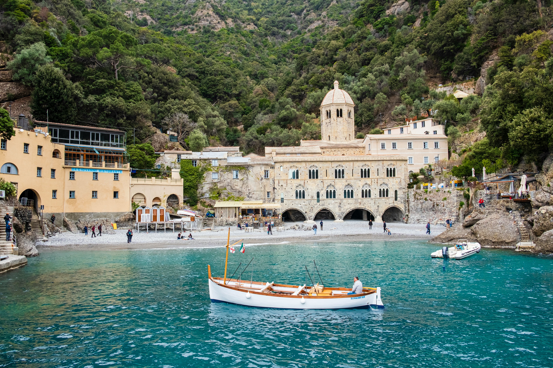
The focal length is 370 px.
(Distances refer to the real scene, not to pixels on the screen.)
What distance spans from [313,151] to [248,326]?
3849cm

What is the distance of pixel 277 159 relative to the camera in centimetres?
4669

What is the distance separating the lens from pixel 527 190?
31.1 m

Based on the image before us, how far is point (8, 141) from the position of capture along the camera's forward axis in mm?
32024

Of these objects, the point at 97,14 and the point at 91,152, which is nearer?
the point at 91,152

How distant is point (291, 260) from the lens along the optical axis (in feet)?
81.8

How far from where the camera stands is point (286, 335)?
12834 millimetres

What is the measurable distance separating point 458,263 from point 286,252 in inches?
475

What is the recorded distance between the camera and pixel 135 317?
47.2 feet

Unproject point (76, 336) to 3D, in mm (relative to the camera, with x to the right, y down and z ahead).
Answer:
(-6790, 5183, 12414)

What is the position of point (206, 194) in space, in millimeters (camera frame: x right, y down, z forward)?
(-8933, 1394, 46847)

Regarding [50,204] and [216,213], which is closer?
[50,204]

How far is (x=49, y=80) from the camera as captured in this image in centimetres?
4364

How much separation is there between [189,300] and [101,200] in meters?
27.5

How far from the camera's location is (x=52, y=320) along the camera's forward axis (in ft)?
45.2

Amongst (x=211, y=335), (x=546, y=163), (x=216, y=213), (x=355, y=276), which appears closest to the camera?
(x=211, y=335)

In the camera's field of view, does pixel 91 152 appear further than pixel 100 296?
Yes

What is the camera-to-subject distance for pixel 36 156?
115 feet

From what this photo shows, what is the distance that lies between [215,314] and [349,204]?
111 ft

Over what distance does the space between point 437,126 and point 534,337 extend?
42.6 meters

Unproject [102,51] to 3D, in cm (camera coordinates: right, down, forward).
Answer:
(-2443, -1854, 5119)

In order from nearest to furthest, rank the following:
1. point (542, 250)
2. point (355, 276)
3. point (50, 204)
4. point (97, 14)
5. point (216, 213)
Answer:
point (355, 276), point (542, 250), point (50, 204), point (216, 213), point (97, 14)

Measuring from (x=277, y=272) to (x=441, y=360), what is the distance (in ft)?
38.2
